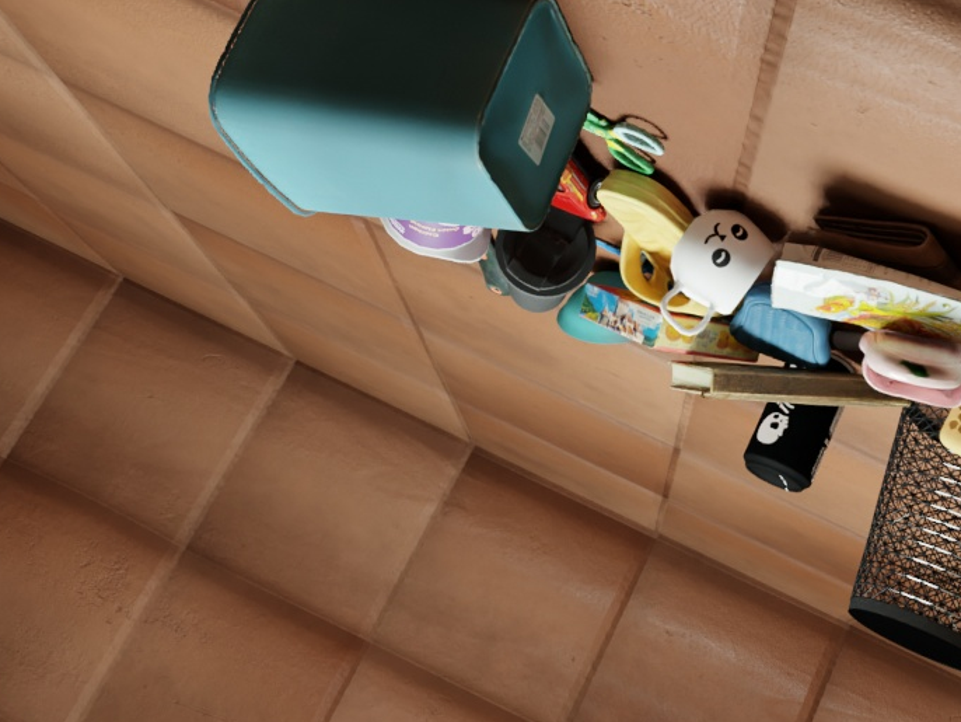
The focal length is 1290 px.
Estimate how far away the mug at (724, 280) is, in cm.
116.2
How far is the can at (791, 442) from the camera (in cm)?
141.2
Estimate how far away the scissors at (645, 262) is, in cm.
140.1
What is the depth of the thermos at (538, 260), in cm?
142.4
